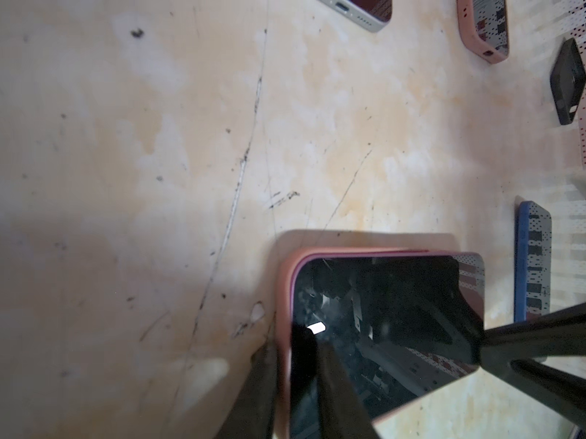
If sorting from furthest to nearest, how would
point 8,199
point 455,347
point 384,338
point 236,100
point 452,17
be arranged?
point 452,17 → point 455,347 → point 384,338 → point 236,100 → point 8,199

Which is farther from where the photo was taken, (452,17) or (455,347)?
(452,17)

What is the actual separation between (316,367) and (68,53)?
0.397ft

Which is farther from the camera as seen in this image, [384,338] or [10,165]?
[384,338]

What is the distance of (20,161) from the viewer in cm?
6.5

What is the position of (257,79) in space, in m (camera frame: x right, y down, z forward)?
(-0.014, -0.054, 0.102)

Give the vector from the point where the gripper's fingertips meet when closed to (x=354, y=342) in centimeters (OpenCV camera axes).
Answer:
(2.6, 0.0, 1.3)

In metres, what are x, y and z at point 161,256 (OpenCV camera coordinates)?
(-0.043, 0.011, 0.082)

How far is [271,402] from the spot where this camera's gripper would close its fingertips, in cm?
2.1

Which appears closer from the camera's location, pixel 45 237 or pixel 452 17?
pixel 45 237

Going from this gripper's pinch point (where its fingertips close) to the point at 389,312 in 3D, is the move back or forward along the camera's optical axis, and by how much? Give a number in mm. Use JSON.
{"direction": "forward", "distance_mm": 25}

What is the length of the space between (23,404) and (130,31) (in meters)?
0.10

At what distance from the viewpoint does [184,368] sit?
0.08 meters

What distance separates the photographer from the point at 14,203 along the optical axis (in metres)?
0.07

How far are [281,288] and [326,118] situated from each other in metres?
0.08

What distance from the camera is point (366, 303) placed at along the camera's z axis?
112mm

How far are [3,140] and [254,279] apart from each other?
0.260 feet

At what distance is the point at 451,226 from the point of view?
0.18 metres

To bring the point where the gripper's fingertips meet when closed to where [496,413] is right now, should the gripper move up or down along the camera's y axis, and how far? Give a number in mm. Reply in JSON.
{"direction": "down", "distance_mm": 101}

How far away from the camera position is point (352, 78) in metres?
0.13

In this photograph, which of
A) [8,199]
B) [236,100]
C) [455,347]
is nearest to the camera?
[8,199]

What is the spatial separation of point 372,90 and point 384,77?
0.01 metres

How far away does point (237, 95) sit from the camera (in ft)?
0.32

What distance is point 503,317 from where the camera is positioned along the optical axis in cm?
21.8

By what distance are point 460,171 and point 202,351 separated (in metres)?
0.20

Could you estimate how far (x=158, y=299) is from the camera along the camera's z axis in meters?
0.08

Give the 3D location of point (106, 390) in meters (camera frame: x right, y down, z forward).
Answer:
(-0.054, 0.046, 0.073)
